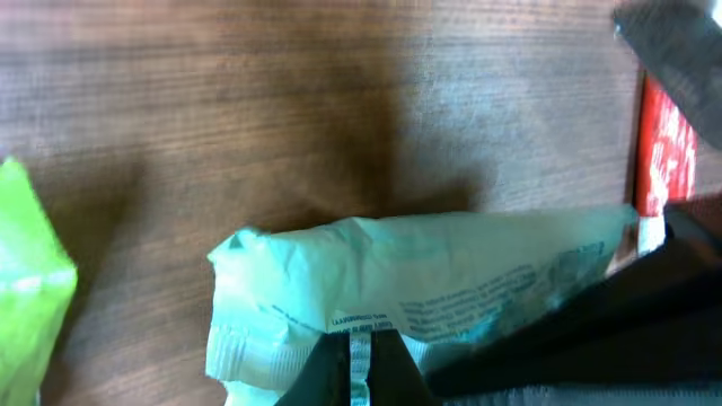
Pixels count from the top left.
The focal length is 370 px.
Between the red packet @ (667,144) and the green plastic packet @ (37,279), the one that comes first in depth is the green plastic packet.
